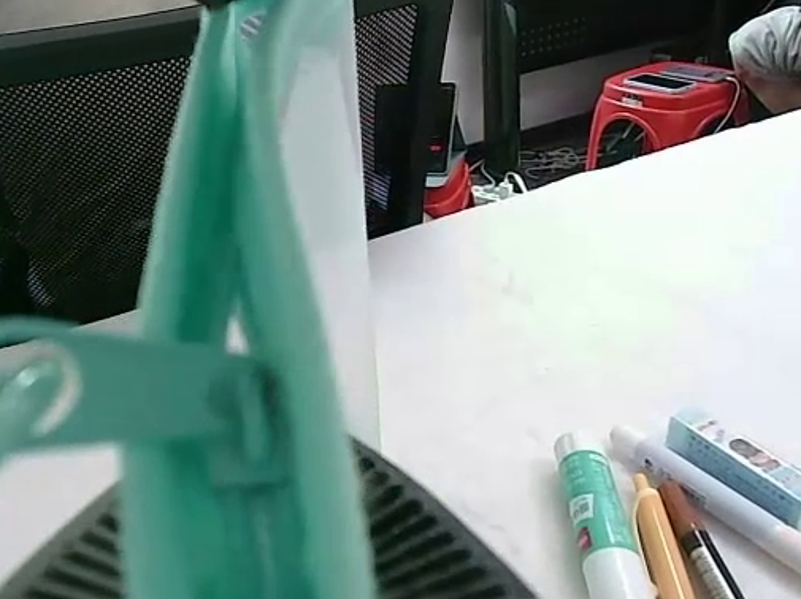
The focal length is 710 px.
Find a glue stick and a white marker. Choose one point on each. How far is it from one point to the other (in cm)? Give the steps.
Glue stick: pixel (622, 596), depth ≈ 23.5 cm
White marker: pixel (792, 547), depth ≈ 25.4 cm
Gap across the image ≈ 7.0 cm
Depth gap = 25.4 - 23.5 = 1.9 cm
Straight-line distance = √(gap across the image² + depth gap²) = √(7.0² + 1.9²) = 7.3 cm
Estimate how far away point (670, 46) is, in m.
2.260
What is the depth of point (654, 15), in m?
2.187
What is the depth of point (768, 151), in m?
0.539
